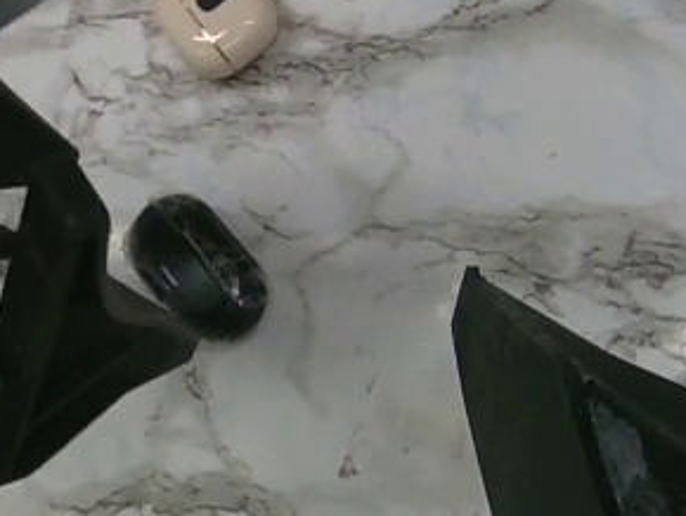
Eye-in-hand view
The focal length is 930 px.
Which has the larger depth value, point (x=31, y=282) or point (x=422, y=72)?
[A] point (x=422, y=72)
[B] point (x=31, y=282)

A

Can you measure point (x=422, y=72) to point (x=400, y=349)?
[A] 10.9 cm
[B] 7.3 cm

A

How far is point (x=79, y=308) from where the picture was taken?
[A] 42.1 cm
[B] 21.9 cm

B

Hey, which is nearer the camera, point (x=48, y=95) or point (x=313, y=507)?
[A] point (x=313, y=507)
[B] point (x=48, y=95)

A

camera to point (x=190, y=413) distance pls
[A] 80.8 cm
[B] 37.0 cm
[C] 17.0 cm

B

